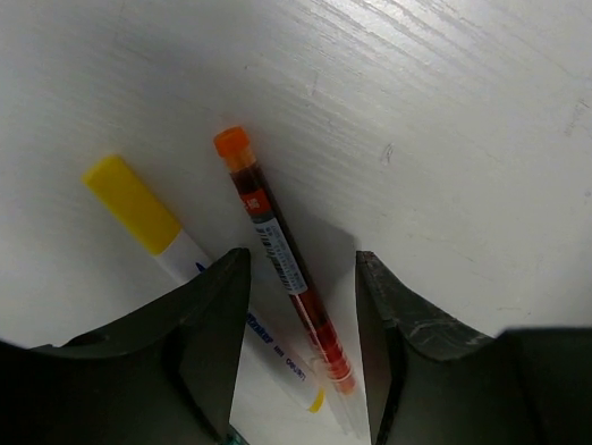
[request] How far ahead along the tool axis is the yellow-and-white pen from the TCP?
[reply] About 0.6 cm, forward only.
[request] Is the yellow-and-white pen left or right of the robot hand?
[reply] Hmm, left.
